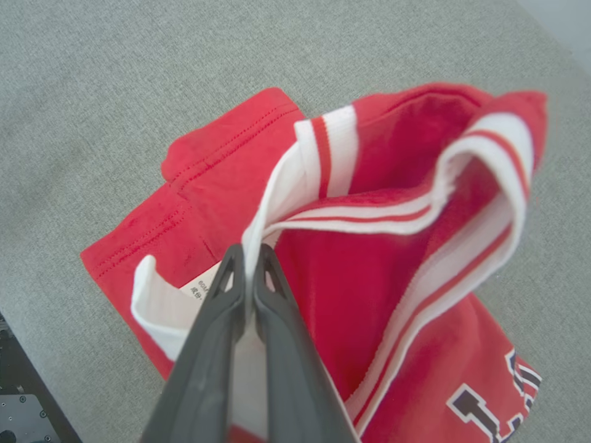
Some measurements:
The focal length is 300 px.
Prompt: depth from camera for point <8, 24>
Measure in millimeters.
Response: Maybe 186 mm.

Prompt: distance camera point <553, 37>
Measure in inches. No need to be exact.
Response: Looks like 10 in.

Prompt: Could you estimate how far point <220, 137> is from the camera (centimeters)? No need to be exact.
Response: 18 cm or so.

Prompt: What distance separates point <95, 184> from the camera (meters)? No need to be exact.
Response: Point <95, 184> sits about 0.17 m away.

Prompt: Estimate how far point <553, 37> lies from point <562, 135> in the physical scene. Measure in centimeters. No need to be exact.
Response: Looks like 9 cm.

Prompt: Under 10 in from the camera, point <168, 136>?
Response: Yep

